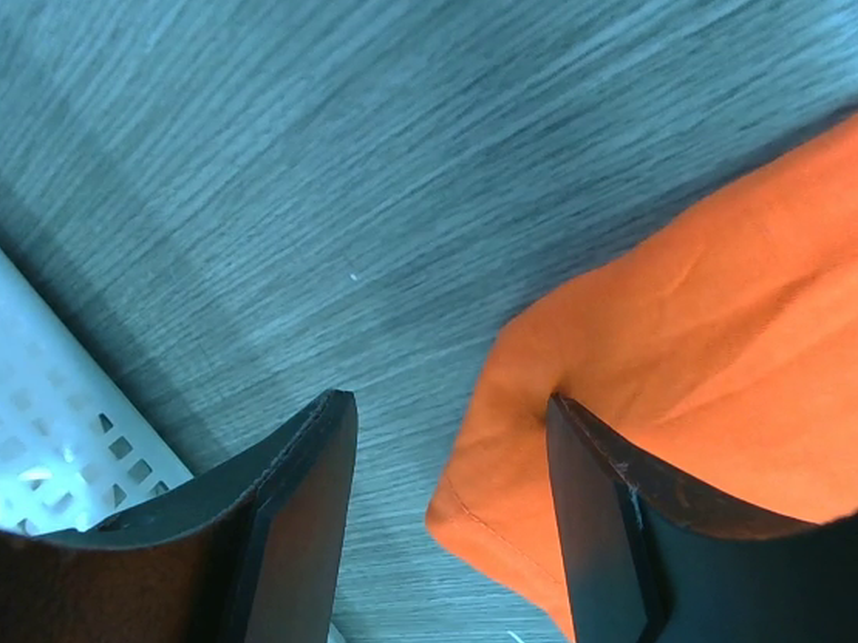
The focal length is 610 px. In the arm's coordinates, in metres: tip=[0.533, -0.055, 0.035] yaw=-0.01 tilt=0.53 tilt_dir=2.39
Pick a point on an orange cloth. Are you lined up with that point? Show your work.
Orange cloth: pixel (769, 343)
Going straight down, the gripper lands at: (472, 372)
Gap right in the image ≈ 0.066 m
Gap up in the image ≈ 0.027 m
Image right, in the arm's axes = (cos(yaw), sin(yaw)) = (cos(-0.01), sin(-0.01)) = (1.000, -0.010)
Image up, in the arm's axes = (-sin(yaw), cos(yaw)) = (0.010, 1.000)
Move = gap right × image right + gap up × image up = 0.066 × (1.000, -0.010) + 0.027 × (0.010, 1.000) = (0.066, 0.026) m
Target = tip + move = (0.533, -0.055) + (0.066, 0.026) = (0.599, -0.029) m
Distance to move = √(0.066² + 0.026²) = 0.071 m
Lined up (within 0.02 m)? 0.071 ≥ 0.02, so no
